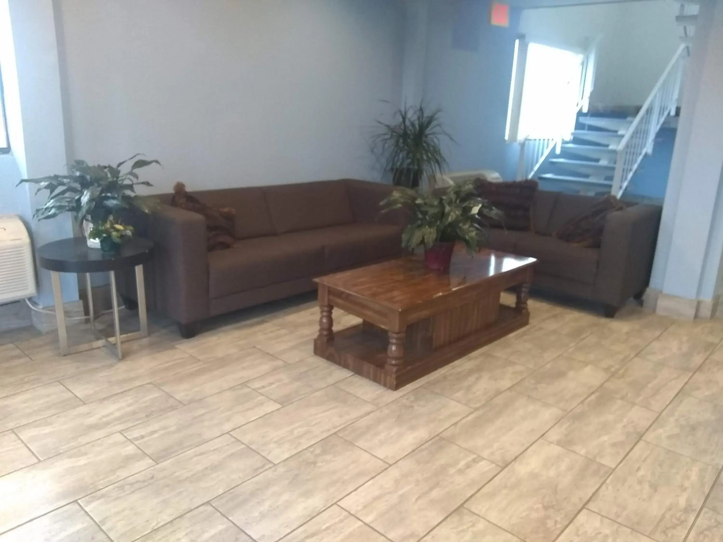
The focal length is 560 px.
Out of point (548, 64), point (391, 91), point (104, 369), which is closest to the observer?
point (104, 369)

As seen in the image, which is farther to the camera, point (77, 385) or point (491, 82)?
point (491, 82)

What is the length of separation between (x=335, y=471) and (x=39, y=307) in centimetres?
227

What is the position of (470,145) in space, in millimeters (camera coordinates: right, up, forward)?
(1239, 1430, 6383)

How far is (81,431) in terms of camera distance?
2.39 metres

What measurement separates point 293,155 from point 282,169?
16 centimetres

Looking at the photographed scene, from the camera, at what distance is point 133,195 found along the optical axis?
333 centimetres

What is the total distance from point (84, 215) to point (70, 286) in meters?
0.80

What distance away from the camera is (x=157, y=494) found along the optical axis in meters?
2.02

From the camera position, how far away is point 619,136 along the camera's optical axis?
7.33 m

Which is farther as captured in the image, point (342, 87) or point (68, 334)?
point (342, 87)

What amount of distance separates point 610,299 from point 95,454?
10.8 ft

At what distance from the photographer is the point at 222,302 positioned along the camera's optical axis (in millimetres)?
3443

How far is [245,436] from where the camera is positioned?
240 cm

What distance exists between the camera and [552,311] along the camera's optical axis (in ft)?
13.5

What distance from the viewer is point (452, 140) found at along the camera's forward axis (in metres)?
6.12

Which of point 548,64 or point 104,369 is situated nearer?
point 104,369

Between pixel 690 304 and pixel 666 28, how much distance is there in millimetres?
5552

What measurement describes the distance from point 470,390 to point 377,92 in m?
3.36

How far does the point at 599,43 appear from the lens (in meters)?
8.02

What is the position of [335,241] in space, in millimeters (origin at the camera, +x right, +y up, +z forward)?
(-188, 209, 4047)

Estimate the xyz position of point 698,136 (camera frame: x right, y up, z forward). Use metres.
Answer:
(2.28, 0.91, 3.81)

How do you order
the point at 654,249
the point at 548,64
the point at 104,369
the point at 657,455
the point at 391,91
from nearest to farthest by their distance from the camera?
1. the point at 657,455
2. the point at 104,369
3. the point at 654,249
4. the point at 391,91
5. the point at 548,64
